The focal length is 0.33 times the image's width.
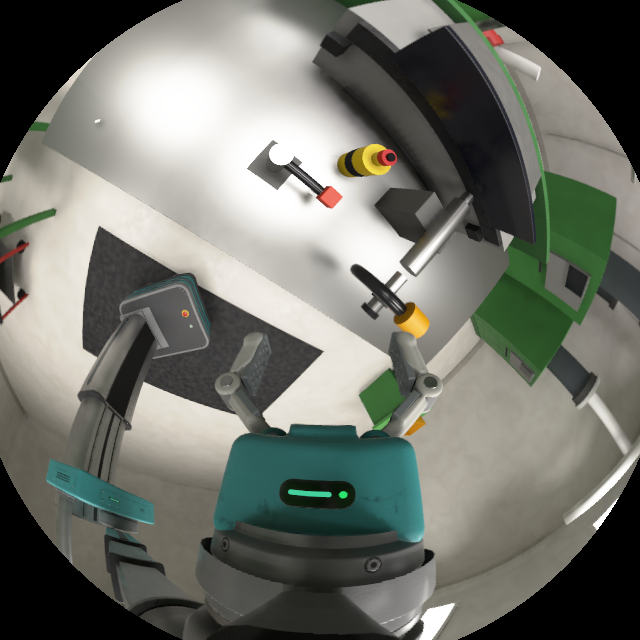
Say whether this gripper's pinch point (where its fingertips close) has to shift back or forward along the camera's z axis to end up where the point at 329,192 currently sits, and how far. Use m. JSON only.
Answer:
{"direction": "forward", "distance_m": 0.235}

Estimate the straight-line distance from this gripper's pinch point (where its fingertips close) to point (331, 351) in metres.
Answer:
1.914

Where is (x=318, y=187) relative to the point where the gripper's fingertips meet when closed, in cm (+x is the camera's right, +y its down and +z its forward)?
(-0.8, -27.7, 24.2)

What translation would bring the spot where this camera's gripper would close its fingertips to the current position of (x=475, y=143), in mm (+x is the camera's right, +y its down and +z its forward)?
(277, -333, 87)

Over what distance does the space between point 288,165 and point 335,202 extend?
0.393 feet

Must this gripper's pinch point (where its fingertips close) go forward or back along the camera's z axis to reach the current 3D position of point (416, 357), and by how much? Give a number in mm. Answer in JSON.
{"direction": "back", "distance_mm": 26}

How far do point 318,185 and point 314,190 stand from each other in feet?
0.044

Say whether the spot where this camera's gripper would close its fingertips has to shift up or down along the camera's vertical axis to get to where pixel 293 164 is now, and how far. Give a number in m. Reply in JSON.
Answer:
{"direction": "up", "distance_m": 0.310}

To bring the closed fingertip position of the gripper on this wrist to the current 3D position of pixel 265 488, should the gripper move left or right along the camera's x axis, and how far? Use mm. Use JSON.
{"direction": "left", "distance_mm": 19}

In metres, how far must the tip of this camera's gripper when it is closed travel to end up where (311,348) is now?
1.794

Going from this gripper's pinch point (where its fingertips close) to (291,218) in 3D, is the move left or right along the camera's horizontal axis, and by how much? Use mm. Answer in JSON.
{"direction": "left", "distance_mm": 77}

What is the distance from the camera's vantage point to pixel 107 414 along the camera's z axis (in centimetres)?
49.6

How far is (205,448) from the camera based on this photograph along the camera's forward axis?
2494 mm

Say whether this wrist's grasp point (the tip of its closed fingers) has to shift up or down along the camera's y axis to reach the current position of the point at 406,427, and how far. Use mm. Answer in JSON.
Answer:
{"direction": "down", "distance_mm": 29}

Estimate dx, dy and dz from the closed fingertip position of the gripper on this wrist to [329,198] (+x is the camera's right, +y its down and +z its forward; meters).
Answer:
(0.013, -0.249, 0.243)

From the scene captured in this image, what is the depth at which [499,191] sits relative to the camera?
0.849 feet

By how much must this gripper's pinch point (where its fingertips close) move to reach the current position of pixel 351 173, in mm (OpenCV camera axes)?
(68, -354, 283)

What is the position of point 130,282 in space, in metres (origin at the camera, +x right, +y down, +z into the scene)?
(-1.373, -0.272, 1.065)

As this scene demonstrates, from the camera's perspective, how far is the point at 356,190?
48.1cm
